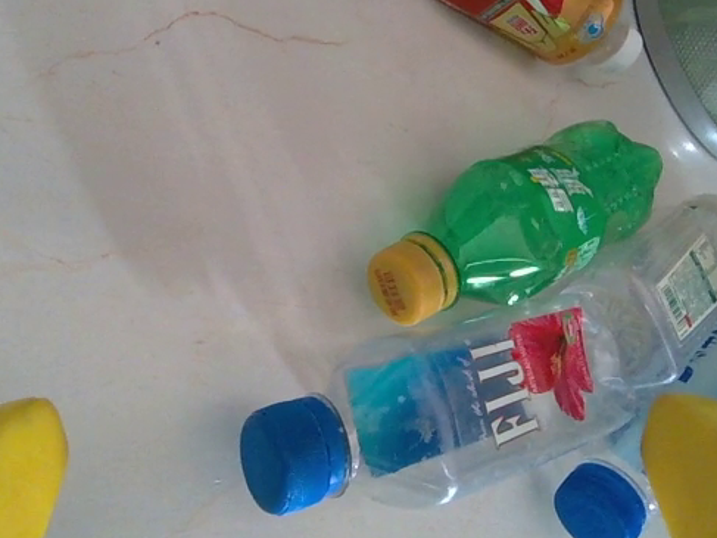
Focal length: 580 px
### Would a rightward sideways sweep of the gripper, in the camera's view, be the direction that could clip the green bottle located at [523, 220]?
yes

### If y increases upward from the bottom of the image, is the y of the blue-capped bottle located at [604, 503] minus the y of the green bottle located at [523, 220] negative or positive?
negative

